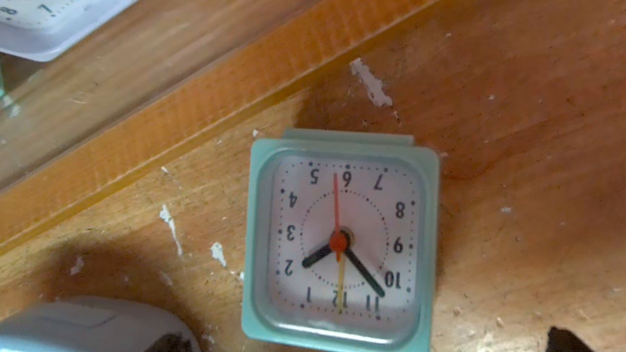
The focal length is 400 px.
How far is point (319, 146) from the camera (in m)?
0.123
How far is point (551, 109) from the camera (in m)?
0.135
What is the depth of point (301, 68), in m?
0.131
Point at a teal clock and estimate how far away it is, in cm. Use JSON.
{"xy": [344, 193], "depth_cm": 12.3}
